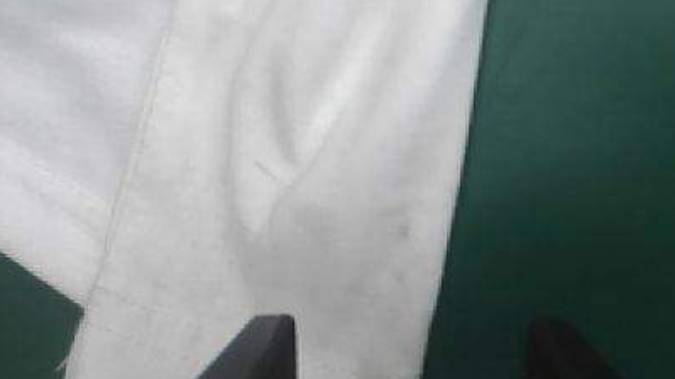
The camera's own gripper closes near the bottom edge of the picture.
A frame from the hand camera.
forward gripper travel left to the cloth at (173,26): 6 centimeters
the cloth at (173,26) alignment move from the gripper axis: left: 5 centimeters, then up: 4 centimeters
